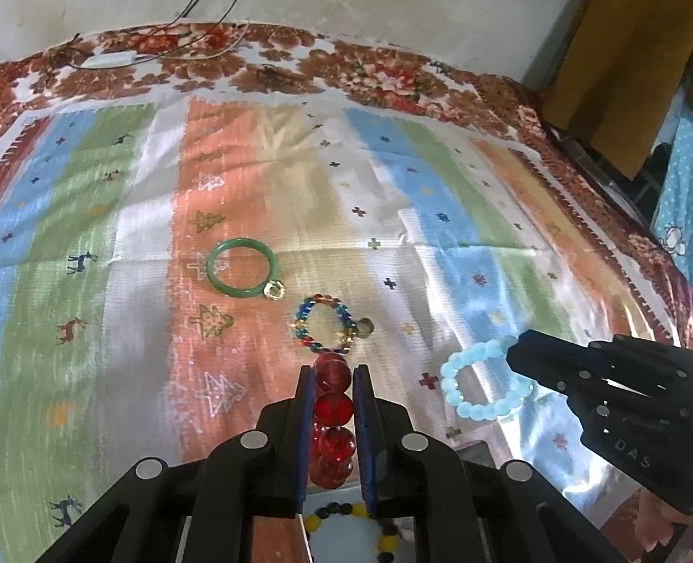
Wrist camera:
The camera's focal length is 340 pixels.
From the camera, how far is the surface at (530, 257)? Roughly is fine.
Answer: 0.52 m
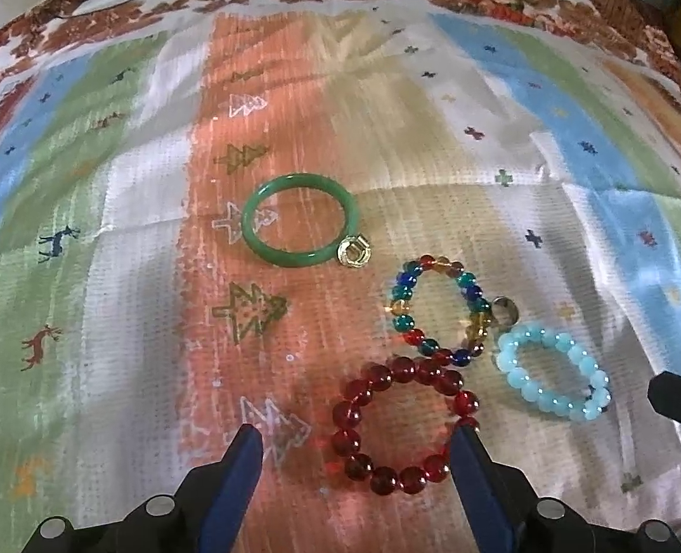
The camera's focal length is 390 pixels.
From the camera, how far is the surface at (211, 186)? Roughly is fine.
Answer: 0.26 m
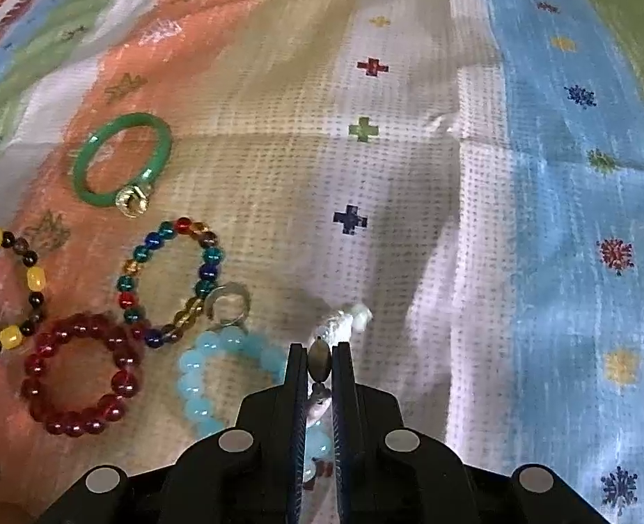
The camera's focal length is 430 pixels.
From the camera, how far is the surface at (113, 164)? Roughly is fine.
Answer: 0.26 m
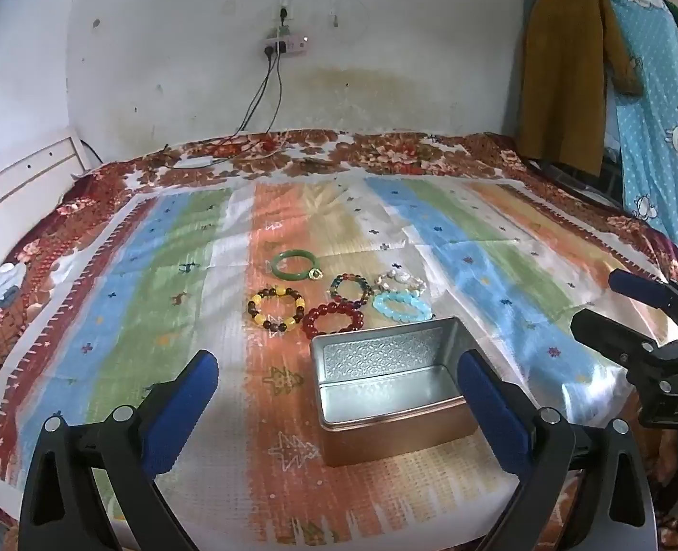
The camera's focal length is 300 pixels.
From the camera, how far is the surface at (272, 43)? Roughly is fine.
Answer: 0.82 m
